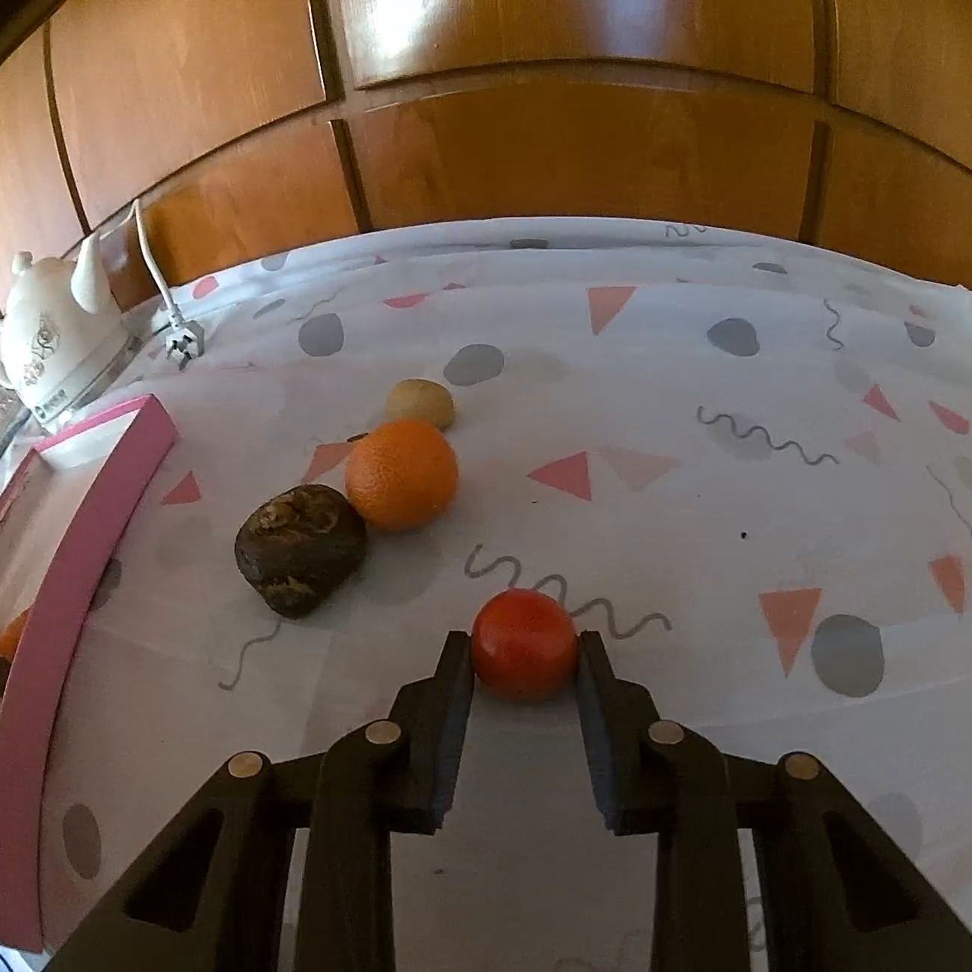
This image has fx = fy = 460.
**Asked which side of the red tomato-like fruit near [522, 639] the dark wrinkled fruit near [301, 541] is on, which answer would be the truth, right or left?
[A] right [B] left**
B

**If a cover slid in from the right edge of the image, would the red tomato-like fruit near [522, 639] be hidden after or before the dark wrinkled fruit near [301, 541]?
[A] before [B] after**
A

